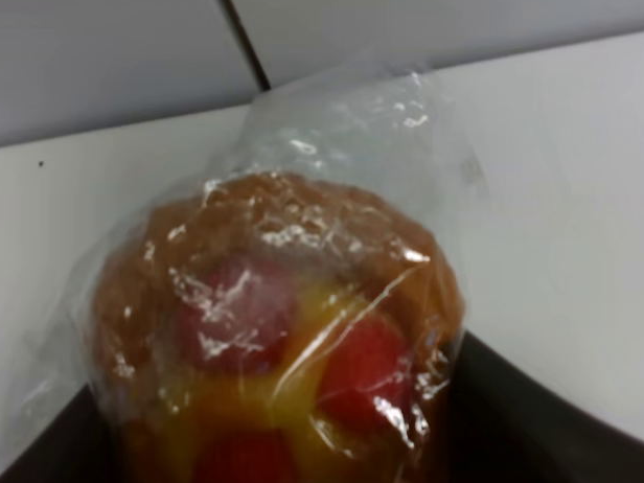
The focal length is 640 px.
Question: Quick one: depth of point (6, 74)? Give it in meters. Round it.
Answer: 0.19 m

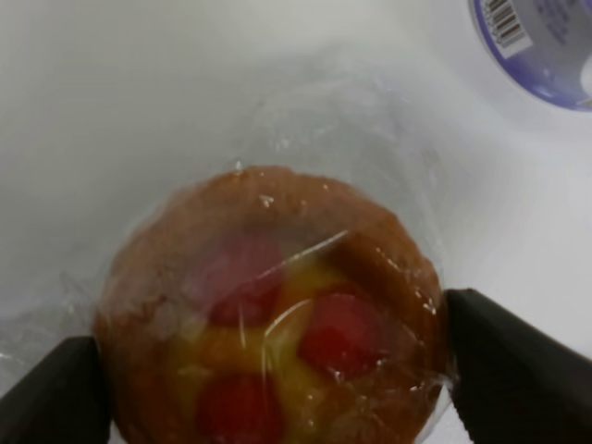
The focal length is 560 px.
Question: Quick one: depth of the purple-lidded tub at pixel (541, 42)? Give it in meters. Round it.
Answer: 0.13 m

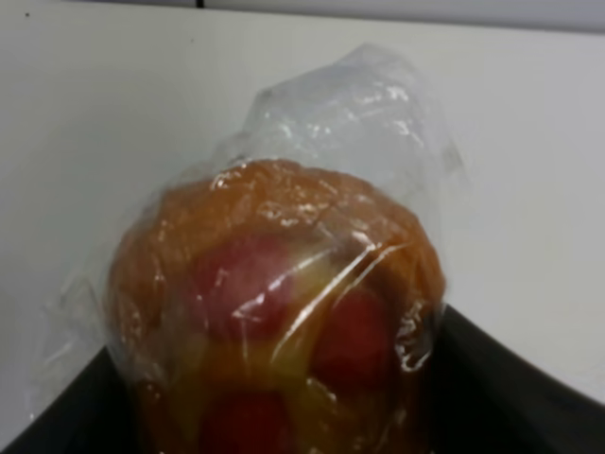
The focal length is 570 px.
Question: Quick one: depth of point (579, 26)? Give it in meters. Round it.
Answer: 0.30 m

